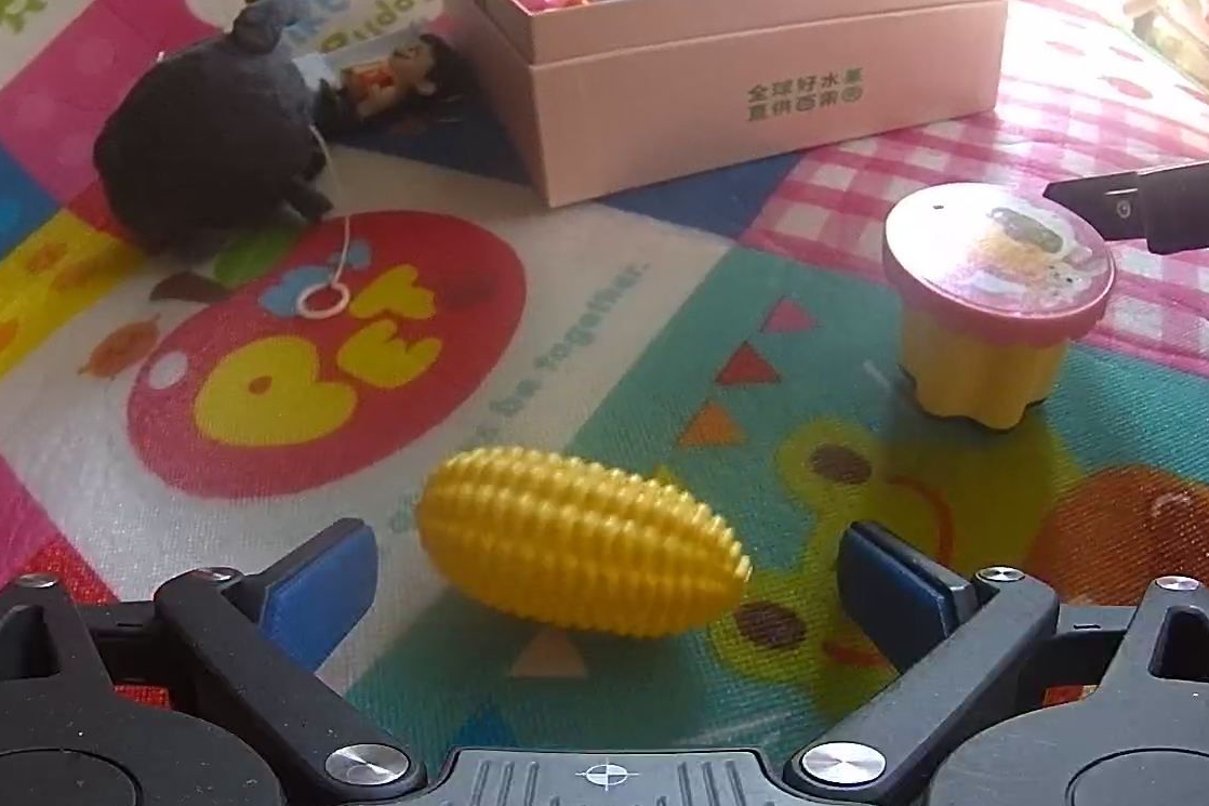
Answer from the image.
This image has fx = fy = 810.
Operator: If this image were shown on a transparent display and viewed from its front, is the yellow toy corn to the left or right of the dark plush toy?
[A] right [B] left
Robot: [A] right
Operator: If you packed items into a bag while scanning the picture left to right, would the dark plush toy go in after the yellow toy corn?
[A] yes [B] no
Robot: [B] no
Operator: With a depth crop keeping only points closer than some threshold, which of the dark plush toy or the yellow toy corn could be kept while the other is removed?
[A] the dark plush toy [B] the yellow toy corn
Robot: [B] the yellow toy corn
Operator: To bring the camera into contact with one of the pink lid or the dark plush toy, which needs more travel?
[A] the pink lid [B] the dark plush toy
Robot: [B] the dark plush toy
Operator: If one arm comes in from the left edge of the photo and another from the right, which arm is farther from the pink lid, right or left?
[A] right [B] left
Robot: [B] left
